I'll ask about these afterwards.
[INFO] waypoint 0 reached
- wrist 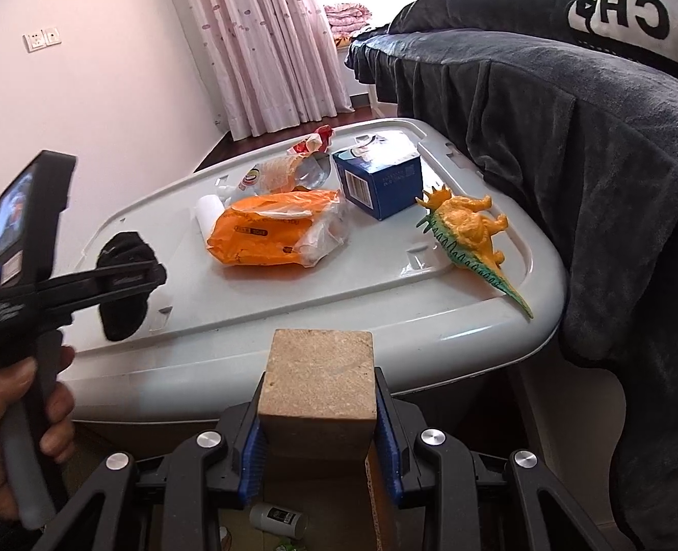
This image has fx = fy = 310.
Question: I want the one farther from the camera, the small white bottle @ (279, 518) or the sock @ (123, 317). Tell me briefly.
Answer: The small white bottle is deeper.

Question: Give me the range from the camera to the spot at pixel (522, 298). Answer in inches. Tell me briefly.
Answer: Around 6.5 inches.

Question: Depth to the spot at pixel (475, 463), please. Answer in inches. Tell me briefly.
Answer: Roughly 2.6 inches from the viewpoint.

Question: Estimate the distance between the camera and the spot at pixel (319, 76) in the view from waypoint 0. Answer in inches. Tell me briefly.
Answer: Estimated at 66.1 inches.

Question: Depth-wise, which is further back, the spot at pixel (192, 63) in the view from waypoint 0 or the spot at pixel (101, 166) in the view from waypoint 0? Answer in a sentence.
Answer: The farther one is the spot at pixel (192, 63) in the view from waypoint 0.

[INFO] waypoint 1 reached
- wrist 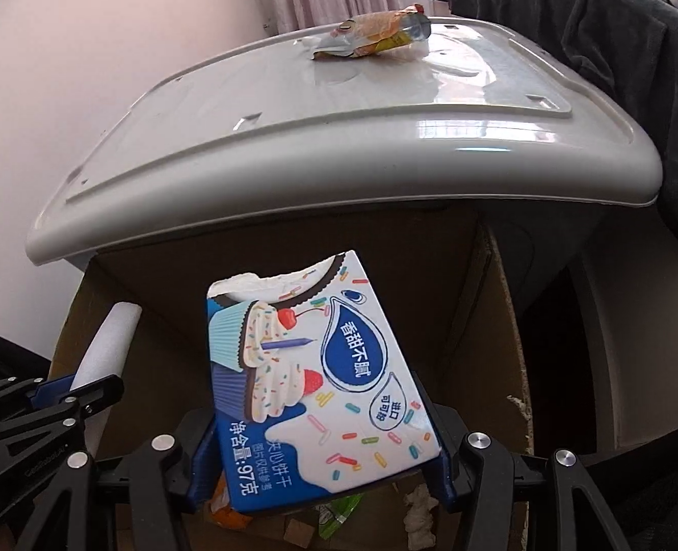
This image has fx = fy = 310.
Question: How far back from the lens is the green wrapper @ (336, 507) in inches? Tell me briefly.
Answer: The depth is 11.4 inches.

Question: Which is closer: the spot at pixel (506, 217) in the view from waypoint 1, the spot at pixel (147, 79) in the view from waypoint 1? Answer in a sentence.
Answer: I'd say the spot at pixel (506, 217) in the view from waypoint 1.

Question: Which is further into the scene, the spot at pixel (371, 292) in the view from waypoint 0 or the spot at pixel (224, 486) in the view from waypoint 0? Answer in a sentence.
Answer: The spot at pixel (371, 292) in the view from waypoint 0 is further.

